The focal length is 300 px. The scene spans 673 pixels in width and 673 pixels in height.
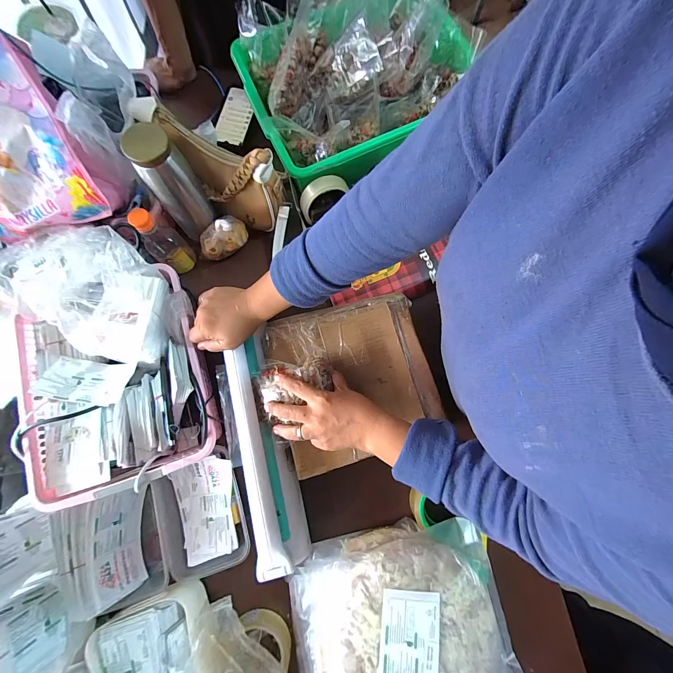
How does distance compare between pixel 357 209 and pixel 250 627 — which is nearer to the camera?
pixel 357 209

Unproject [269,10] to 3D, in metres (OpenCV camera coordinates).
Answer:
(-0.111, -0.540, 0.497)

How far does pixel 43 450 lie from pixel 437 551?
562 mm

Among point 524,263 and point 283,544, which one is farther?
point 283,544

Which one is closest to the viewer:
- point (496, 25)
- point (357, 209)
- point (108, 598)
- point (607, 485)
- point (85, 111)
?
point (607, 485)

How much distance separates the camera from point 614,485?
17.4 centimetres

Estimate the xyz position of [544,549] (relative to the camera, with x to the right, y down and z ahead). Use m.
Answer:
(0.191, 0.195, 0.275)

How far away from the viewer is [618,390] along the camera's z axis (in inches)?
6.67

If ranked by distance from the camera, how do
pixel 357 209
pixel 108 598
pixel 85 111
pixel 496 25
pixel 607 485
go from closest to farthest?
pixel 607 485 → pixel 357 209 → pixel 85 111 → pixel 108 598 → pixel 496 25

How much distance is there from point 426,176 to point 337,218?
105 millimetres

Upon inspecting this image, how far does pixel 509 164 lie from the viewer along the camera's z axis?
0.631 feet

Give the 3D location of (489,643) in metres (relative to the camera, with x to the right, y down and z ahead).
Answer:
(0.190, 0.382, 0.372)

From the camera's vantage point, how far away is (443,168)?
224mm

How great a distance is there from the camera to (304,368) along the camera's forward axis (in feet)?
1.383

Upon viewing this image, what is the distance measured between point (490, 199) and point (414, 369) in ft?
0.946

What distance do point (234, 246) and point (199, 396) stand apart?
282mm

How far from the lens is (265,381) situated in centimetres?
43.8

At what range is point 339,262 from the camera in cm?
33.3

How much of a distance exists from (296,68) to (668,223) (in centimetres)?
53.8

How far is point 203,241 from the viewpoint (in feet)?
1.754

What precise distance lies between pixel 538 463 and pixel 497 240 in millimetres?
165

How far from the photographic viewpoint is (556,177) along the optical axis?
175mm

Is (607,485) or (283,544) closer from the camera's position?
(607,485)
